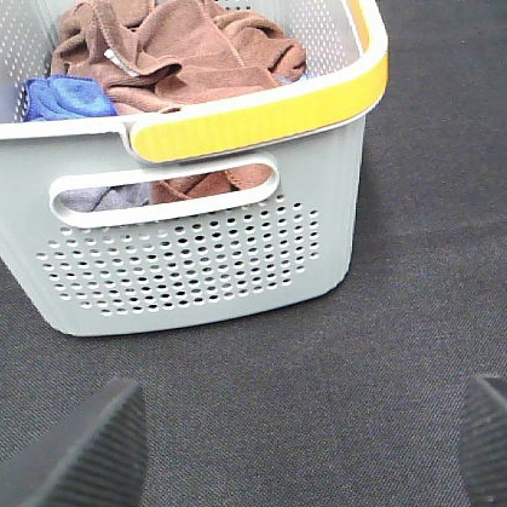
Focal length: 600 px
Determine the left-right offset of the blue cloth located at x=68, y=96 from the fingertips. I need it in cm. left: 18.2 centimeters
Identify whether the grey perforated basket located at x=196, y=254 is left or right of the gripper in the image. left
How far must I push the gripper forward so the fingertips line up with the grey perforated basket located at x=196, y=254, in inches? 9.7 inches
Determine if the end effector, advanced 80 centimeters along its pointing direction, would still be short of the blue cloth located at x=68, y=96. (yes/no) no
